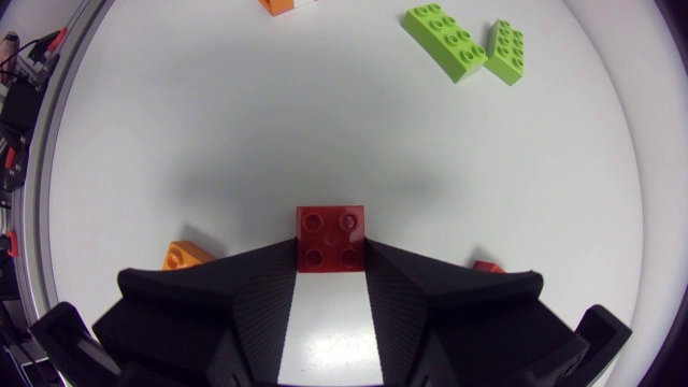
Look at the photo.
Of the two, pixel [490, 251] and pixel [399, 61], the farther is pixel [399, 61].
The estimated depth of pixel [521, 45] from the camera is 0.141 m.
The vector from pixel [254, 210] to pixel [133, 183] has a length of 0.096 m.
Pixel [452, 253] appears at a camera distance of 0.130 m.
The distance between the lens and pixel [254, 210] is 0.129 m.
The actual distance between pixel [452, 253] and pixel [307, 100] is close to 0.127 m.
